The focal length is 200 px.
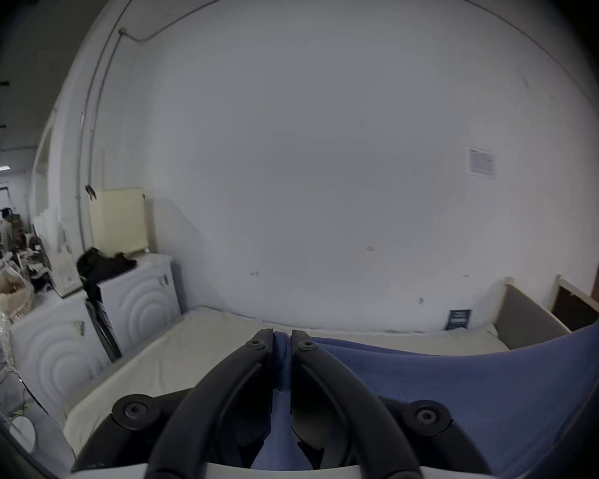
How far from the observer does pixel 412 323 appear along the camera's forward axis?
39.52 inches

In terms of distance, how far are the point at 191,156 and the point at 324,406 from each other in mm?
1434

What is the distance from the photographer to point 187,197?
3.912 ft

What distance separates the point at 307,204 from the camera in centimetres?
103.1

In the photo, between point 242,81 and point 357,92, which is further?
point 242,81

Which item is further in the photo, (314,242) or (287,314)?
(287,314)

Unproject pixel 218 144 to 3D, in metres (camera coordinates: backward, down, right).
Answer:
(-1.070, -0.586, -0.486)

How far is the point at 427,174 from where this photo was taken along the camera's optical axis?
859 millimetres

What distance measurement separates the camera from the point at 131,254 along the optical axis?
3.571 ft

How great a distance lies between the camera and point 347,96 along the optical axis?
86.4 cm

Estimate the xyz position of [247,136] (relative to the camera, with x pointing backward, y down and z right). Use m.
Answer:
(-1.023, -0.595, -0.288)

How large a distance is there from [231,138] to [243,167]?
0.203m

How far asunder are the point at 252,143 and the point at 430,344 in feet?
4.826

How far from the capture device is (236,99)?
3.230 feet

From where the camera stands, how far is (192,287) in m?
1.330

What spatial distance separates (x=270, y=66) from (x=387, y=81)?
2.235ft

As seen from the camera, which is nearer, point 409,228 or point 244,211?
point 409,228

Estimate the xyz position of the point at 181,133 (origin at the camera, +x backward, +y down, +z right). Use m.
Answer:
(-1.111, -0.757, -0.814)

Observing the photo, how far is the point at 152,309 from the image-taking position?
975mm

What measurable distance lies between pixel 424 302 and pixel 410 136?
2.953ft

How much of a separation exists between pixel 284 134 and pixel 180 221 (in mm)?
916
